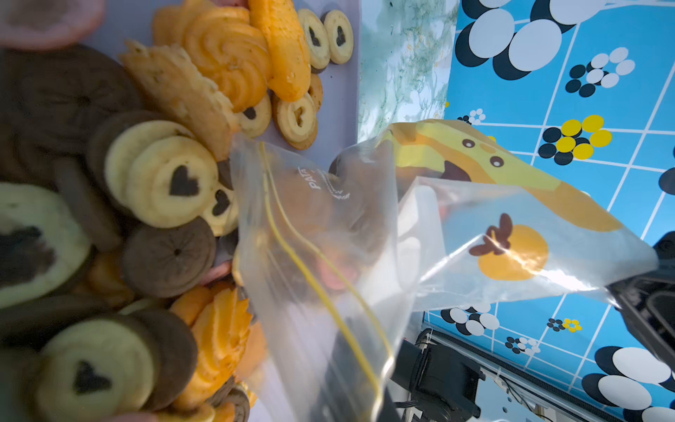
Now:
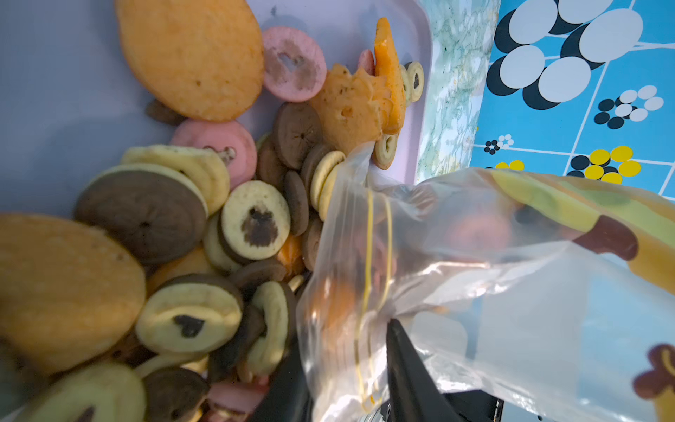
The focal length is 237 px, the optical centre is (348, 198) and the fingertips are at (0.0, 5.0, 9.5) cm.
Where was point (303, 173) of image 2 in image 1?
[87, 159]
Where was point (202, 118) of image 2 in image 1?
out of view
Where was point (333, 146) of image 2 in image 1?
[157, 116]
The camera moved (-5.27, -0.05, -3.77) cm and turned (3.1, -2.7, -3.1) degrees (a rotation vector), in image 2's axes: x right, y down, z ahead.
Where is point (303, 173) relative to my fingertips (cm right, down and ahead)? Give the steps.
Match in image 1: (87, 159)
Lens distortion: small
Without the rotation = (87, 159) rotated by (-3.1, 2.7, 3.1) degrees = (115, 161)
Parallax in x = 115 - 303 = -188 px
Pixels from centre = 115 - 348 = -233 px
Depth = (focal length * move right - pixels from centre * move ahead) / parallax = (237 * (-5.27) - (-233) * (-3.77)) / (-188) = (-1248.99 - 878.41) / (-188) = -2127.4 / (-188) = 11.3 cm
Right of the camera = (x - centre x) * depth / focal length = (303 - 348) * 11.3 / 237 = -2.1 cm
Down from the camera = (y - centre y) * depth / focal length = (173 - 198) * 11.3 / 237 = -1.2 cm
Offset = (right, down, depth) - fingertips = (-2.1, -1.2, 11.3) - (0.0, 5.0, 9.5) = (-2.1, -6.2, 1.8) cm
Would closing now pinch that exact spot? no
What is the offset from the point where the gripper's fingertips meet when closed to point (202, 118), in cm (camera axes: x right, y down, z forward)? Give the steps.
Match in image 1: out of view, so can't triangulate
Depth: about 8.1 cm
Right of the camera = (x - centre x) * depth / focal length = (202 - 348) * 8.1 / 237 = -5.0 cm
Down from the camera = (y - centre y) * depth / focal length = (118 - 198) * 8.1 / 237 = -2.7 cm
Offset = (right, down, depth) - fingertips = (-5.0, -2.7, 8.1) - (0.0, 5.0, 9.5) = (-5.0, -7.7, -1.4) cm
Would closing now pinch that exact spot? no
